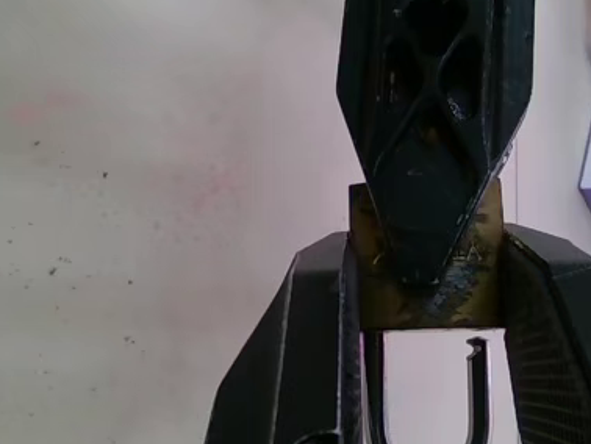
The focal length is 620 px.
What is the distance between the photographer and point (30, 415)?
0.131 metres

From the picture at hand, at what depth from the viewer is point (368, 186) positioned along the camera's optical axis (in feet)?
0.294

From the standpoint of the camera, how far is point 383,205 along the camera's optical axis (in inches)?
3.46

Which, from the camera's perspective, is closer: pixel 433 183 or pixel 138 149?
pixel 433 183

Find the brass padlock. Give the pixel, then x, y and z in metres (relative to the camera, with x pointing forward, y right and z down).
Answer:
(432, 308), at (0.086, 0.019, 0.012)

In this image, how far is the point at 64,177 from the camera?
145 mm

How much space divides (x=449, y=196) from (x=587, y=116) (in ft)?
1.207

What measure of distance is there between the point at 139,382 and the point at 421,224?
0.092m

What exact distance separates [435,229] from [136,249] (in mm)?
91

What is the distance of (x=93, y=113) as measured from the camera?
0.153 meters

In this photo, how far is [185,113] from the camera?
0.562ft

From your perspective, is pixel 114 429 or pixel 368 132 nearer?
pixel 368 132

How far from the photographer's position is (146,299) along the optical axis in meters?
0.154

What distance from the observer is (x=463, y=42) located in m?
0.084

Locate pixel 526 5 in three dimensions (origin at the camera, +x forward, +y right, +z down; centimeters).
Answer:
(8.4, 3.2, -3.0)

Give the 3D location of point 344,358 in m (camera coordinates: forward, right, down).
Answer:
(0.066, 0.005, 0.015)
